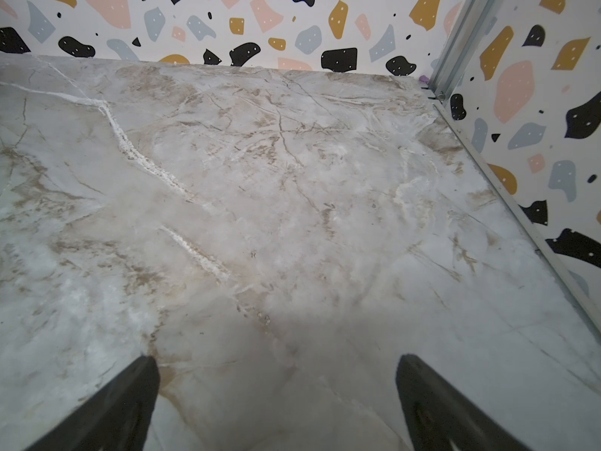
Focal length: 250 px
i need the depth for pixel <134, 229>
roughly 0.183 meters
Given 0.2 meters, is pixel <503, 167> nearer the camera than that?
no
Along the viewing direction, how far away is pixel <305, 335>?
roughly 0.156 meters
Is pixel <337, 375> in excess of 0.22 meters from the lens?
no
Between pixel <133, 413> and pixel <317, 412>, which is nearer the lens?
pixel <133, 413>
Compute the depth of pixel <482, 32> in camera coordinates.
roughly 0.374 meters
What's the straight distance from pixel <337, 375> over to pixel <503, 167>?
roughly 0.343 meters
